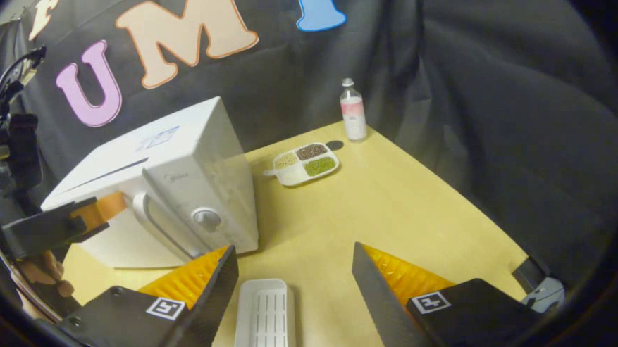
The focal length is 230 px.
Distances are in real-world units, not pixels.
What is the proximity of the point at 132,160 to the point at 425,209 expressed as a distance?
1.557 feet

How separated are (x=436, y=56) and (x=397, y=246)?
0.690m

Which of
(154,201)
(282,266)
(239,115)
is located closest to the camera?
(154,201)

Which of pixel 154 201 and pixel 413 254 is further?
pixel 413 254

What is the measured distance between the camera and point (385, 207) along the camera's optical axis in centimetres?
38.5

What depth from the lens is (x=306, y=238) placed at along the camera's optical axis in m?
0.373

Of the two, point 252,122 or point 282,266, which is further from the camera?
point 252,122

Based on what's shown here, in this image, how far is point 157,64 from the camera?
17.00 inches

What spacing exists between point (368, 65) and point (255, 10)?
375 mm

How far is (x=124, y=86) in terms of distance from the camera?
434 millimetres

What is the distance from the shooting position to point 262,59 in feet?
1.688

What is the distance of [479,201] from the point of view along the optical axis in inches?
27.36

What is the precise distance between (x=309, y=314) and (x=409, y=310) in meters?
0.247

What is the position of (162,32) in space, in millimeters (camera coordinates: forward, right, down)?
(378, -379, -416)

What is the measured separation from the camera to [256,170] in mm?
573

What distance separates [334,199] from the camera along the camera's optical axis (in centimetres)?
43.4

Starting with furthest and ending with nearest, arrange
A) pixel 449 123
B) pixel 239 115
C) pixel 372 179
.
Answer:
pixel 449 123 > pixel 239 115 > pixel 372 179

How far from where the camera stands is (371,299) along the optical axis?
0.336ft

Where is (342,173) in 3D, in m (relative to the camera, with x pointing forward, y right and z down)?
(0.490, 0.073, 0.001)

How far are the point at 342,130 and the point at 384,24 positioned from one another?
1.379 ft

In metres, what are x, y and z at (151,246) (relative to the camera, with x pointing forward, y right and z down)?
(0.289, -0.258, 0.146)

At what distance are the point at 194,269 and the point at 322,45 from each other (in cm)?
64.0

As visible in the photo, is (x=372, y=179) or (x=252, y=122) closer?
(x=372, y=179)
